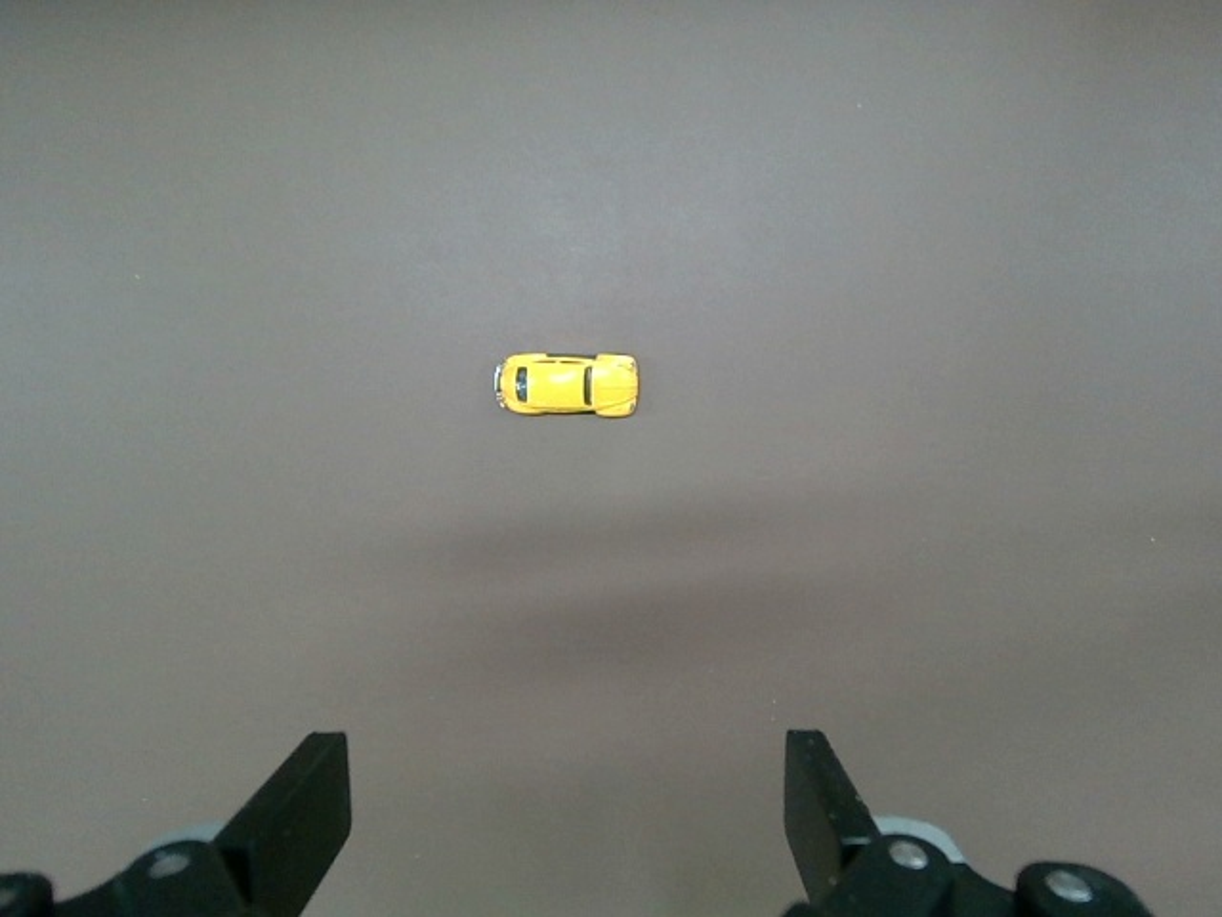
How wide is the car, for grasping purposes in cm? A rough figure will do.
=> 4
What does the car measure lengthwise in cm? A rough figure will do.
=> 11
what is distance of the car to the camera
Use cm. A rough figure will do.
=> 56
